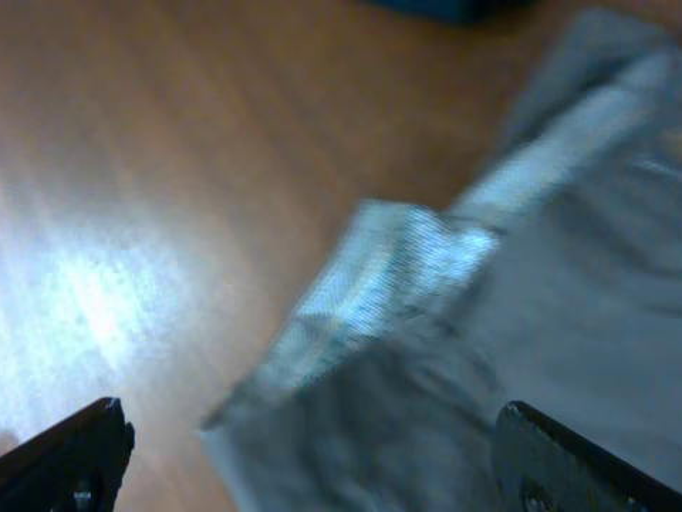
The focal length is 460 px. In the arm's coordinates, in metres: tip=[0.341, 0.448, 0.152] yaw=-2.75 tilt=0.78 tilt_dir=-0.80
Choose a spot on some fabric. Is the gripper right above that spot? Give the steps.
Fabric: pixel (564, 296)
Going straight down, the gripper lands at: (396, 406)
Offset right in the image ≈ 0.066 m
Offset up in the image ≈ 0.040 m
Image right, in the arm's axes = (cos(yaw), sin(yaw)) = (cos(-2.75), sin(-2.75)) = (-0.924, -0.382)
Image up, in the arm's axes = (-sin(yaw), cos(yaw)) = (0.382, -0.924)
Move = offset right × image right + offset up × image up = 0.066 × (-0.924, -0.382) + 0.040 × (0.382, -0.924) = (-0.046, -0.062) m
Goal = tip + move = (0.341, 0.448) + (-0.046, -0.062) = (0.295, 0.386) m
Distance to move = √((-0.046)² + (-0.062)²) = 0.077 m
Lined up (within 0.02 m)? 0.077 ≥ 0.02, so no
